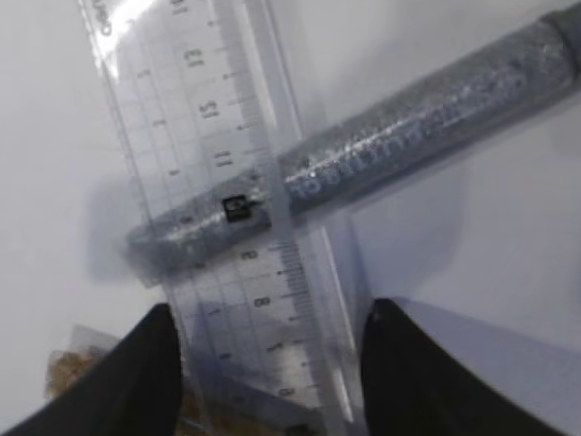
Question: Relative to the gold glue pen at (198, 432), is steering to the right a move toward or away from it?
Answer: away from

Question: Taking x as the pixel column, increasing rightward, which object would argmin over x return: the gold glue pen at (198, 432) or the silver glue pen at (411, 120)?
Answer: the gold glue pen

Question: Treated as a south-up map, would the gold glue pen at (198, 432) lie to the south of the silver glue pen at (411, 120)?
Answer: no

